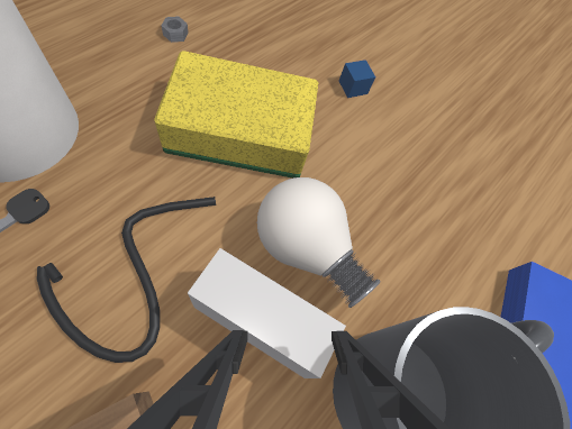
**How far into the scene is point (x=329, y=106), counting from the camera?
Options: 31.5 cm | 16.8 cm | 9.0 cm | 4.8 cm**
31.5 cm

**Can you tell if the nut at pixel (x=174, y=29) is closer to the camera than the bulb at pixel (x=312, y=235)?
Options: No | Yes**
No

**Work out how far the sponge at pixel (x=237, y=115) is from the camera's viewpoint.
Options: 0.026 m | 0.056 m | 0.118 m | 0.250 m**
0.250 m

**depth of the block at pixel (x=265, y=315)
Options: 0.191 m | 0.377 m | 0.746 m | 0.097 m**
0.191 m

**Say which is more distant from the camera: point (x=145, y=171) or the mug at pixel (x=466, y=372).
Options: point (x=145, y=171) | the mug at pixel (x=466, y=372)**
point (x=145, y=171)

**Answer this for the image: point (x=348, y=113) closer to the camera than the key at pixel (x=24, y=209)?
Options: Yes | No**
No

